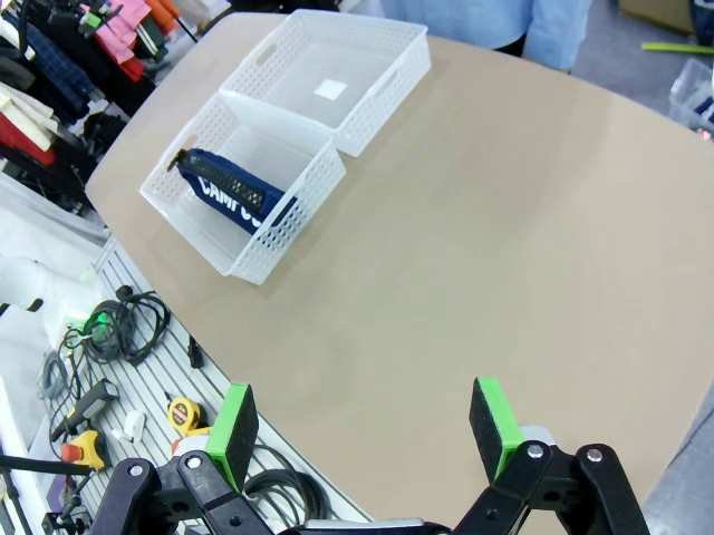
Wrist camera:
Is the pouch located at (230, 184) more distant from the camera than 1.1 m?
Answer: No
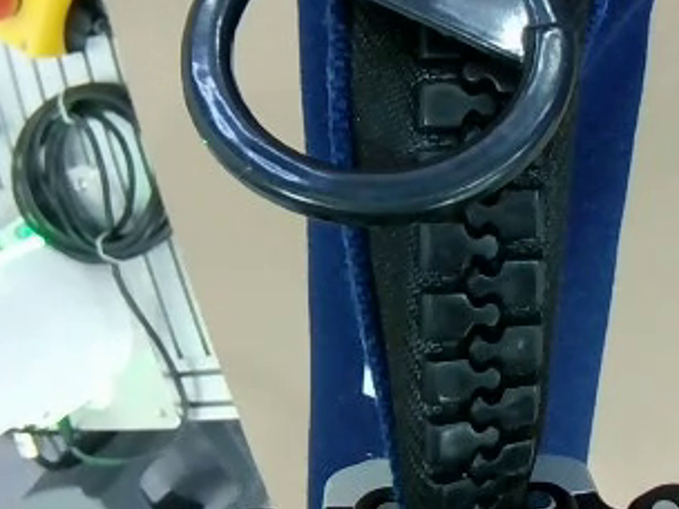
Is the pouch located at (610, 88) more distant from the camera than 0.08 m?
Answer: Yes
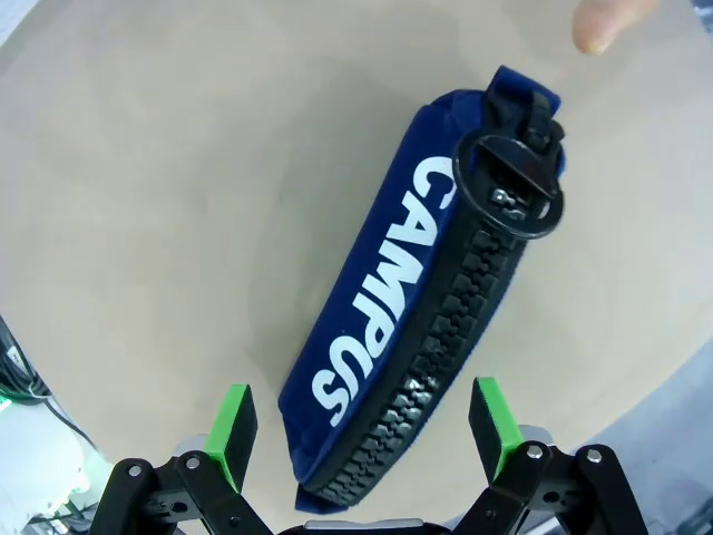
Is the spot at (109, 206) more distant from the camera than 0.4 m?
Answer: No
